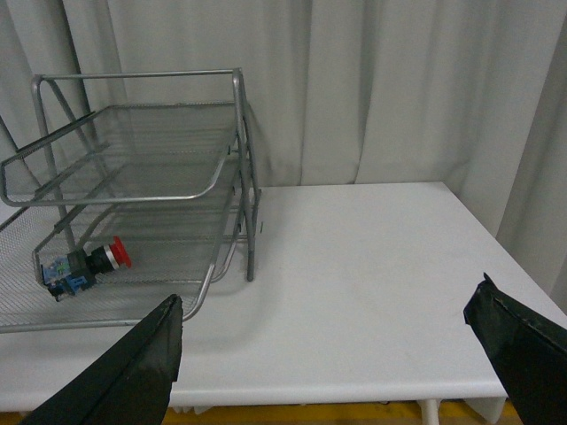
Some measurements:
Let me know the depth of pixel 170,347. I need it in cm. It's 9.0 cm away.
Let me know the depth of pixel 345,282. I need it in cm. It's 49.4 cm away.
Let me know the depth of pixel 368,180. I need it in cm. It's 74.3 cm away.
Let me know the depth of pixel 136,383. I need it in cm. It's 7.4 cm away.
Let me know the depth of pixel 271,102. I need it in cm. It's 64.7 cm away.
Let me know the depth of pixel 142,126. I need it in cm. It's 66.5 cm away.
